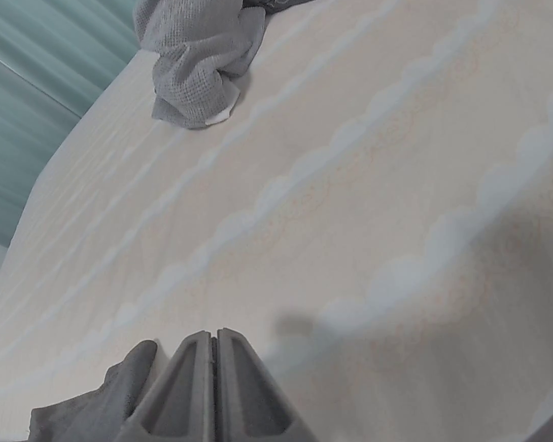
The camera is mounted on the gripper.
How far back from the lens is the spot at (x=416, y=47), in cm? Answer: 14.6 centimetres
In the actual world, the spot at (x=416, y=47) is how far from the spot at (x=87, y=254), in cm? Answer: 35.9 centimetres
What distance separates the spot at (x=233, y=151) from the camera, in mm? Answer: 194 millimetres
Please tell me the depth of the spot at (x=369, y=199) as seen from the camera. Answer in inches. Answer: 5.0 inches
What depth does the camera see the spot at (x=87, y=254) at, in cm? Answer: 25.0 centimetres
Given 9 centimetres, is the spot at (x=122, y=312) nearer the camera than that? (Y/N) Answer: N
